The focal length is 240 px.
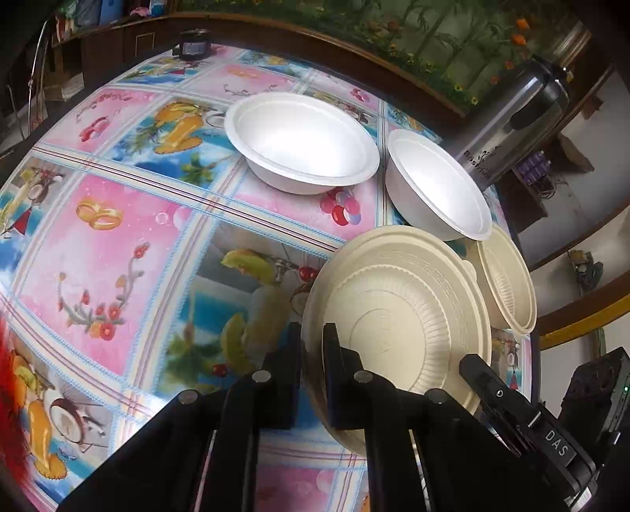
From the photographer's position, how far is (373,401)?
2.48 inches

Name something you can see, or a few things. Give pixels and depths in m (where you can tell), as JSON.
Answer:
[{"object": "fruit-print oilcloth", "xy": [118, 236], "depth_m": 0.129}, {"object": "steel thermos flask", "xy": [512, 121]}, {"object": "cream ribbed bowl", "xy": [401, 310], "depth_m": 0.172}]

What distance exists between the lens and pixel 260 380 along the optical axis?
0.241 feet

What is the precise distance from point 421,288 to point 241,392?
5.92 inches

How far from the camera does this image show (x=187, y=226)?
0.498ft

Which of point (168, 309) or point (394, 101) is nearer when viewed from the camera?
point (168, 309)

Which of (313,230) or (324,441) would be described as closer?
(324,441)

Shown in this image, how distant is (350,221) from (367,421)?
0.552ft

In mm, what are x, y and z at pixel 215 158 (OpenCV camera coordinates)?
(-84, -94, 184)

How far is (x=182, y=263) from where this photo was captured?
0.141 meters

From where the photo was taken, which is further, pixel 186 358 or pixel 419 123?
pixel 419 123

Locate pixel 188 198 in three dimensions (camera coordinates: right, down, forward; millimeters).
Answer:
(-93, -52, 160)

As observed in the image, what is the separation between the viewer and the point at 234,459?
0.139 feet

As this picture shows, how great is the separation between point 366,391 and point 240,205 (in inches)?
6.03

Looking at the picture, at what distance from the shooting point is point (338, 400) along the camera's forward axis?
7.0cm

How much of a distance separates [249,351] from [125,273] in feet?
0.315

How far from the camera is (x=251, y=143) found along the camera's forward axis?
188 mm

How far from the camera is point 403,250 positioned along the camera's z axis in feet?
0.504
